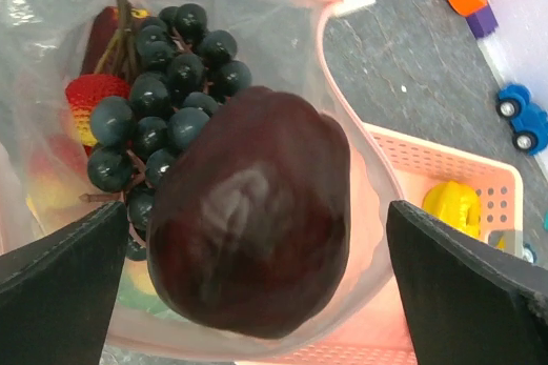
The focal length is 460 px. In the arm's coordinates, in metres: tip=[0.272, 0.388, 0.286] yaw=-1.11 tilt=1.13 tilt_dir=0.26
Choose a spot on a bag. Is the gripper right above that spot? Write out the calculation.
Bag: at (20, 11)
Going straight down, the gripper lands at: (256, 208)
Gap right in the image: about -0.077 m
Gap up in the image: about 0.059 m
Image right, in the arm's axes = (cos(yaw), sin(yaw)) = (cos(-1.11), sin(-1.11)) = (0.445, -0.896)
Image up, in the arm's axes = (-sin(yaw), cos(yaw)) = (0.896, 0.445)
Move = gap right * image right + gap up * image up = -0.077 * (0.445, -0.896) + 0.059 * (0.896, 0.445) = (0.019, 0.095) m
Target = tip + move = (0.272, 0.388) + (0.019, 0.095) = (0.291, 0.483) m
Distance to move = sqrt(0.019^2 + 0.095^2) = 0.097 m
Lined up (within 0.02 m)? 0.097 >= 0.02, so no
